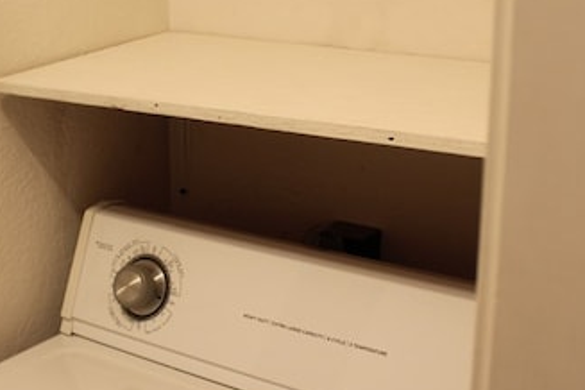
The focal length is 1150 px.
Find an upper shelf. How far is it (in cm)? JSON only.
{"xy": [279, 90], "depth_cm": 119.1}
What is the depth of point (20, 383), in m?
1.253
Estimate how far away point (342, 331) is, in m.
1.190
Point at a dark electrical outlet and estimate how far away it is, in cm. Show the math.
Position in the image: (347, 238)
Endpoints: (310, 233), (380, 244)
Apparent size = √((380 - 310)² + (244 - 233)²) = 71 px
Actual size ≈ 8.7 cm
Depth = focal length · actual size / apparent size = 1150 · 8.7 / 71 = 140.9 cm
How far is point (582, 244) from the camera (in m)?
0.661
